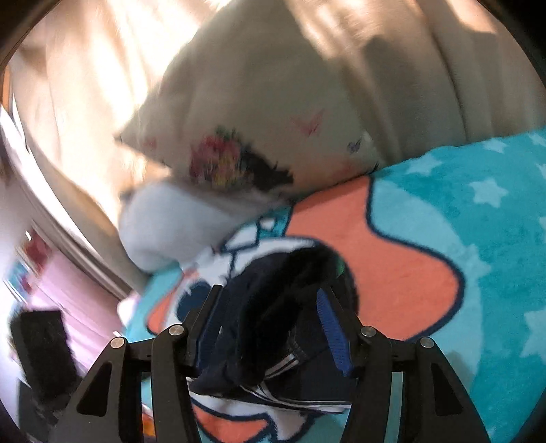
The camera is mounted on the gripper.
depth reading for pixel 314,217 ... 302 millimetres.
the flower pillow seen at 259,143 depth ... 242 millimetres.
